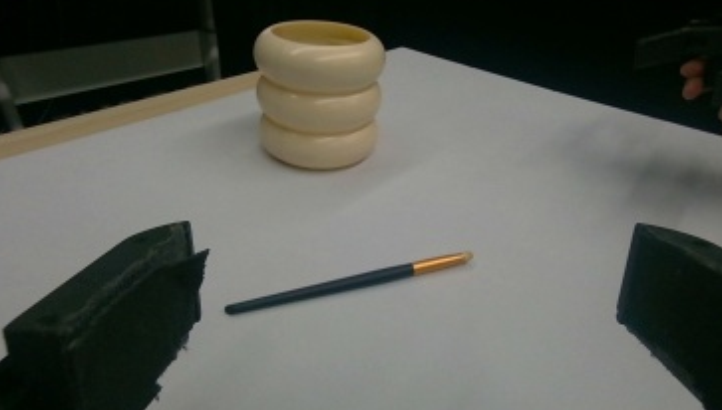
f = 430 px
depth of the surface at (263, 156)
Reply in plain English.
Seen from the camera, the surface at (263, 156) lies at a depth of 37.1 cm.
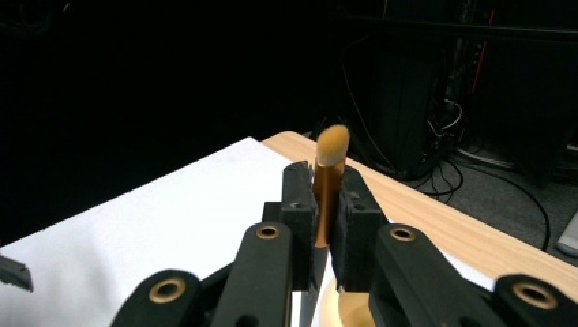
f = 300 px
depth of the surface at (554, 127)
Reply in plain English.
Seen from the camera, the surface at (554, 127) lies at a depth of 111.9 cm.
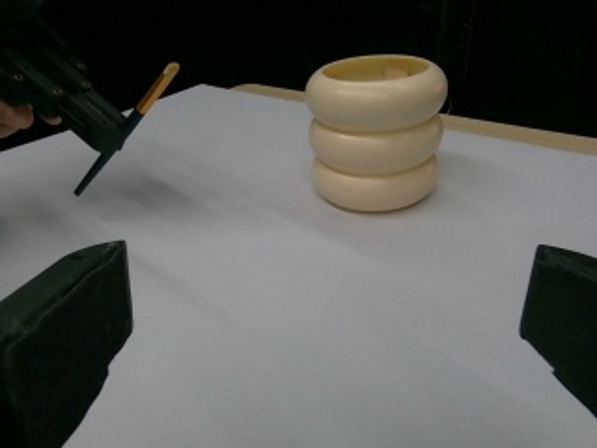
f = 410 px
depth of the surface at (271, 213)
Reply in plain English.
Seen from the camera, the surface at (271, 213) lies at a depth of 33.1 cm.
